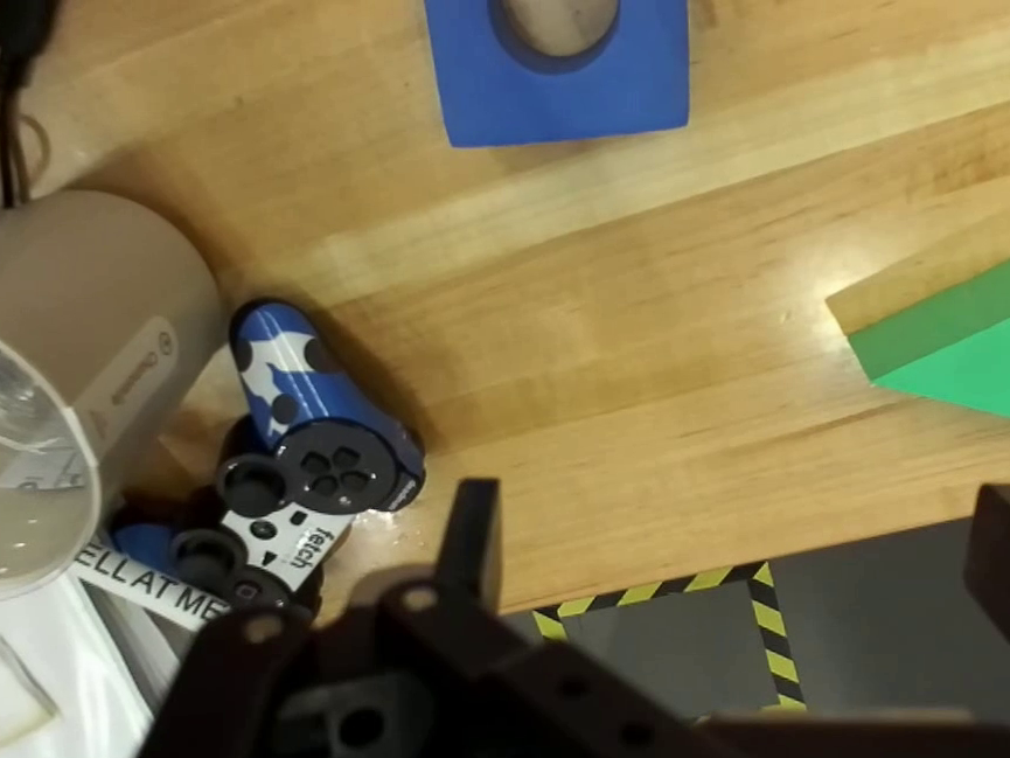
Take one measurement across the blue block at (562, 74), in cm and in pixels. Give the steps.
True size ~ 7.7 cm
Endpoints: (434, 74), (689, 74)
Size in pixels = 689 - 434 = 255 px
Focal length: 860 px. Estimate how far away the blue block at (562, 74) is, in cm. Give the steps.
Depth = focal length * true size / size in pixels = 860 * 7.7 / 255 = 26.0 cm
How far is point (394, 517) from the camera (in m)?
0.387
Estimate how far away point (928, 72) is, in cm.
28.4
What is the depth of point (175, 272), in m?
0.295
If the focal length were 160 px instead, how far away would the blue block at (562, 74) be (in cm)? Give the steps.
Depth = focal length * true size / size in pixels = 160 * 7.7 / 255 = 4.8 cm
